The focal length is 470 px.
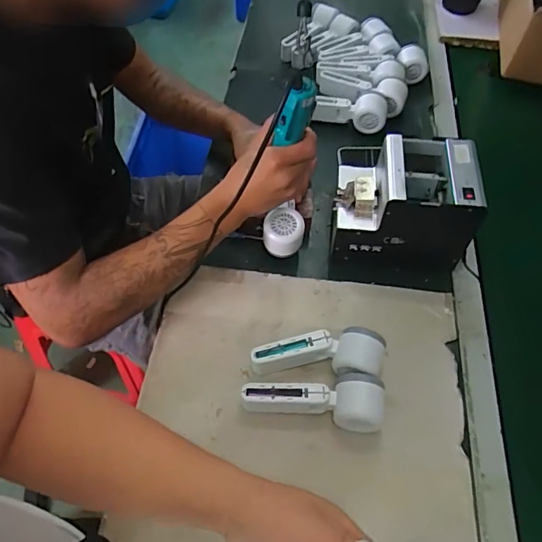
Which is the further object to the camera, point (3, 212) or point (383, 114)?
point (383, 114)

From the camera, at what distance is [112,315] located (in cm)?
57.0

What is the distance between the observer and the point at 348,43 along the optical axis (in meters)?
0.932

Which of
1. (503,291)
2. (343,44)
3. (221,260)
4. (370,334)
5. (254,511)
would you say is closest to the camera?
(254,511)

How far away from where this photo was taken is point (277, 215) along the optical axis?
2.170 feet

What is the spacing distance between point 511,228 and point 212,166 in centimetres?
65.8

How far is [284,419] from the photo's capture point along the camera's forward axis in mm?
568

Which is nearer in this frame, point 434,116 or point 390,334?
point 390,334

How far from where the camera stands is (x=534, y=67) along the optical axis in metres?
0.885

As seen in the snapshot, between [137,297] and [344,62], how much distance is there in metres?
0.629

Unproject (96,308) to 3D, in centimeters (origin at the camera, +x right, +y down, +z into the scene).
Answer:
(-20.4, 4.4, 55.3)

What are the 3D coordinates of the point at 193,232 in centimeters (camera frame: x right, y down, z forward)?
(-9.6, -4.7, 58.3)

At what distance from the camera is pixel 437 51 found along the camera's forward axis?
1.031 metres

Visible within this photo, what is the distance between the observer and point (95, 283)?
0.550m

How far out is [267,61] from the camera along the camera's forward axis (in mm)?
943

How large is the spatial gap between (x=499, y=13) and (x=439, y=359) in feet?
2.749

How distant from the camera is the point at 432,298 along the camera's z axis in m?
0.668

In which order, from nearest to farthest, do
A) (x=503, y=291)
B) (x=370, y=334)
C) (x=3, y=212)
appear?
(x=3, y=212)
(x=370, y=334)
(x=503, y=291)

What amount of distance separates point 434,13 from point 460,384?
0.880m

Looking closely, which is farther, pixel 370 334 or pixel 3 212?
pixel 370 334

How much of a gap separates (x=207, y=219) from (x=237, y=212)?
39 mm

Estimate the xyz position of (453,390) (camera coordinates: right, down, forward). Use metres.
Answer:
(0.226, 0.148, 0.588)

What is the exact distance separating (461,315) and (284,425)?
0.287 m
